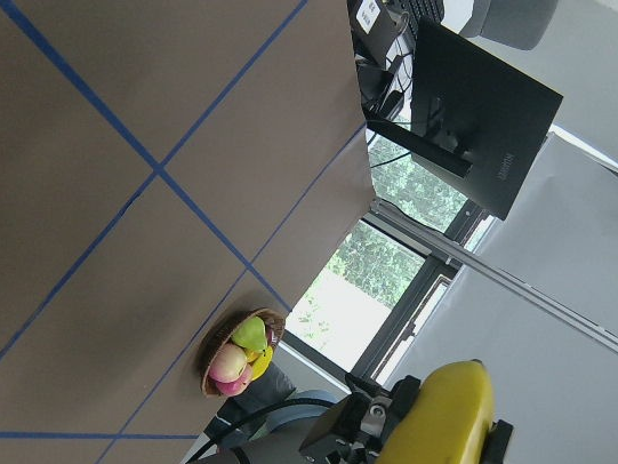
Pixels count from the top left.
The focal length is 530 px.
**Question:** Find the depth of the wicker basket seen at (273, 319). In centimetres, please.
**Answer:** 126.7

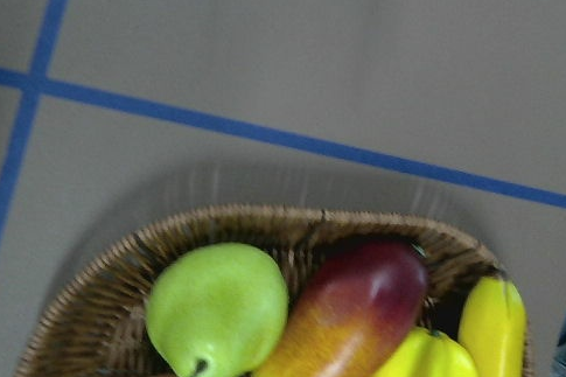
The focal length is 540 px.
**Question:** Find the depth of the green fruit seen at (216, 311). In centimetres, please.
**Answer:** 26.8

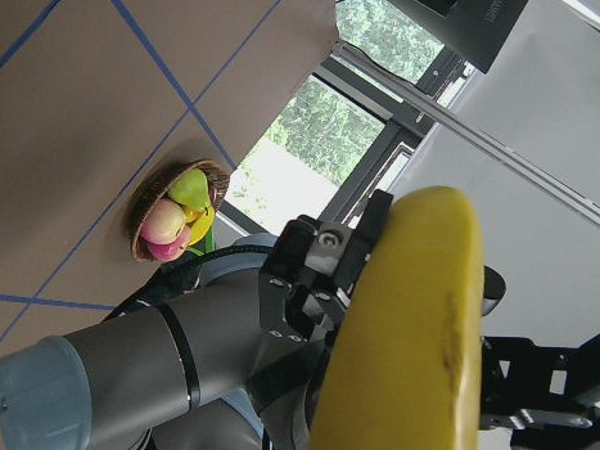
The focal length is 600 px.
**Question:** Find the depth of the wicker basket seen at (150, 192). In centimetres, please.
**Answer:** 104.0

